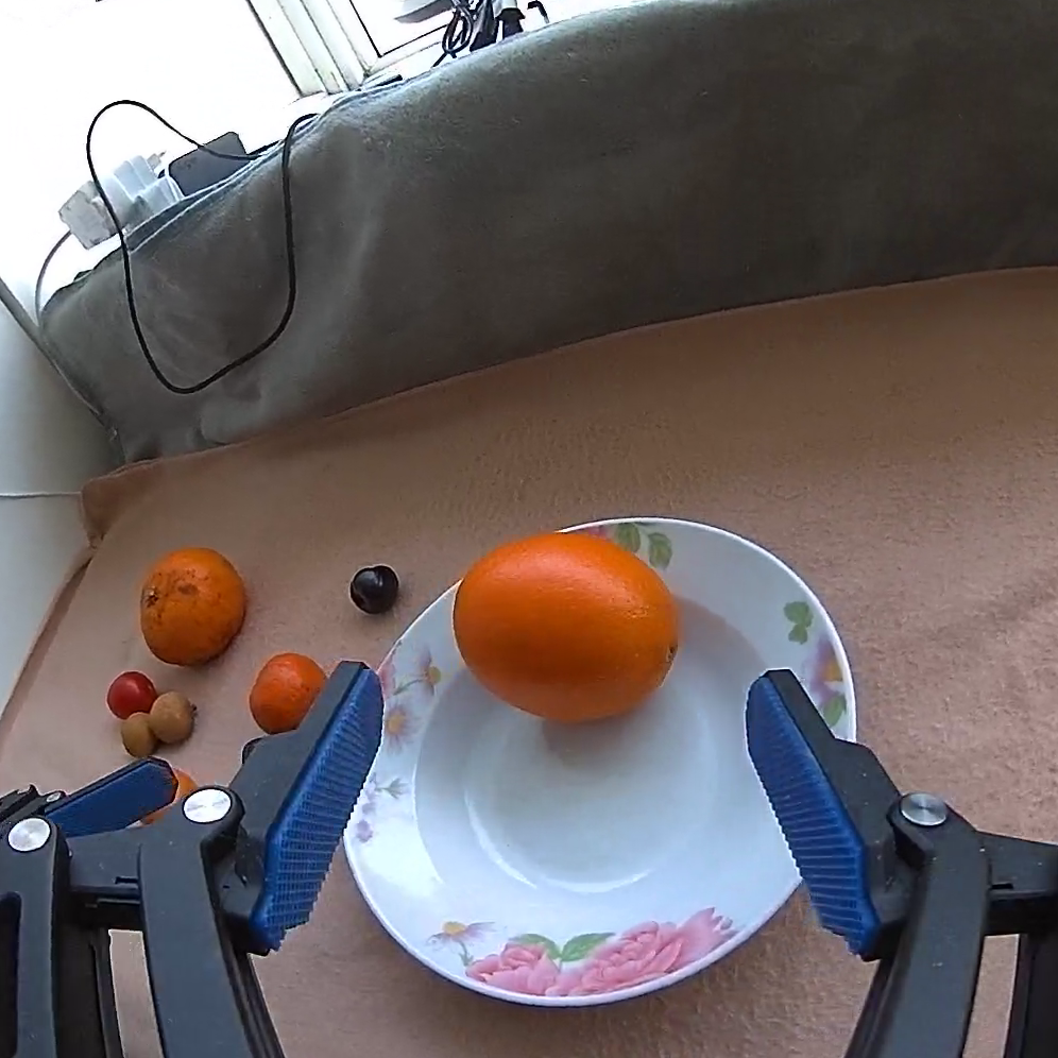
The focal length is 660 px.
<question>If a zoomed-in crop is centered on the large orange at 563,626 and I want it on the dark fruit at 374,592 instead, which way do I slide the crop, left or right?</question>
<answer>left</answer>
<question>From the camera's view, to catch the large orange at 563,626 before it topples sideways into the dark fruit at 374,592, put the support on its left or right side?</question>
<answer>left</answer>
